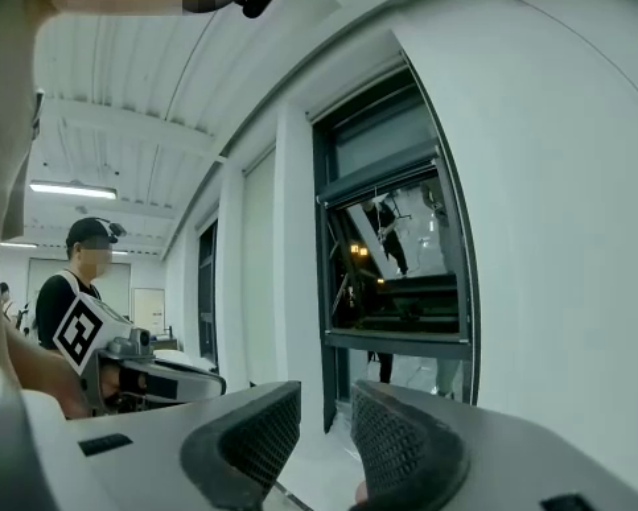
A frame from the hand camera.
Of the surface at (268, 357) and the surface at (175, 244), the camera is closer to the surface at (268, 357).
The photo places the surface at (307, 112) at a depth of 4.4 ft.
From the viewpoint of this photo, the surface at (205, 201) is 8.5 ft away.
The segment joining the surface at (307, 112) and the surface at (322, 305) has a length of 4.5 ft.
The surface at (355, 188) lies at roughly 3.5 ft from the camera.
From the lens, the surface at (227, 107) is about 5.0 ft away.
